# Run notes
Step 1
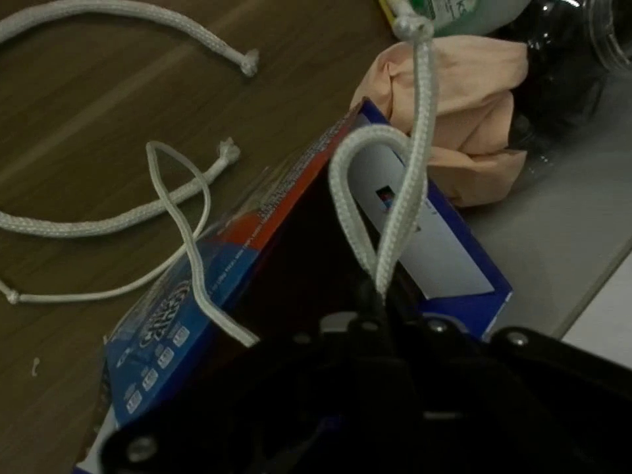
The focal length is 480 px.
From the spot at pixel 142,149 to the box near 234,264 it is 23.6 cm.
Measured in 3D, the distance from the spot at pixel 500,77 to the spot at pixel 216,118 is 28.1 cm.
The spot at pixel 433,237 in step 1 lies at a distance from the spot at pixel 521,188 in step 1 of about 31.9 cm.
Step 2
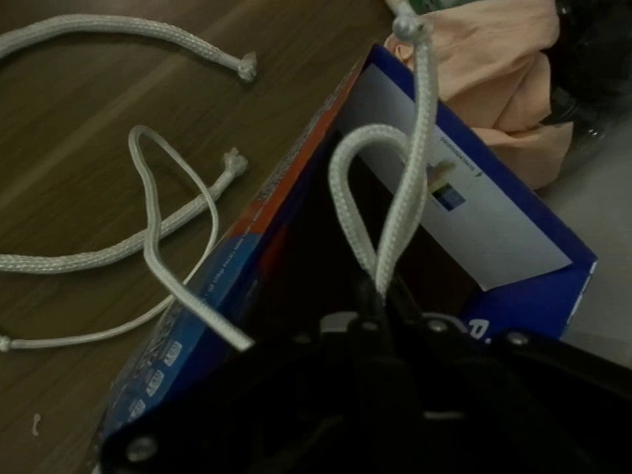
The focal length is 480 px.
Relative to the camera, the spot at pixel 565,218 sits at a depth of 47.3 cm.
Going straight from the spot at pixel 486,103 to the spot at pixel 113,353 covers 39.1 cm.
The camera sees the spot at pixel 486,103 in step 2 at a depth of 44.2 cm.
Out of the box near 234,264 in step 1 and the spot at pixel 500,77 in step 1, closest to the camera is the box near 234,264 in step 1.
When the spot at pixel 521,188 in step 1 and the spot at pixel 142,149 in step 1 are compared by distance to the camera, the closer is the spot at pixel 142,149 in step 1.
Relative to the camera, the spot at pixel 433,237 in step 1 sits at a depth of 34.6 cm.
